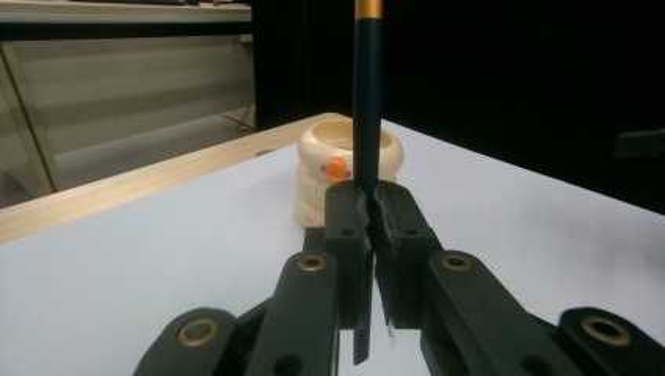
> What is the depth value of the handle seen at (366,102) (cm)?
approximately 8.4 centimetres
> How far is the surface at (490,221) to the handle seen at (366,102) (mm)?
approximately 368 millimetres
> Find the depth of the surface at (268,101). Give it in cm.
approximately 144.2 centimetres
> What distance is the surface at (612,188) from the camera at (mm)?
approximately 825 millimetres
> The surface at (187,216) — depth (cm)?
approximately 34.8 centimetres
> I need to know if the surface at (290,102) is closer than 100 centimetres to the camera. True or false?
false
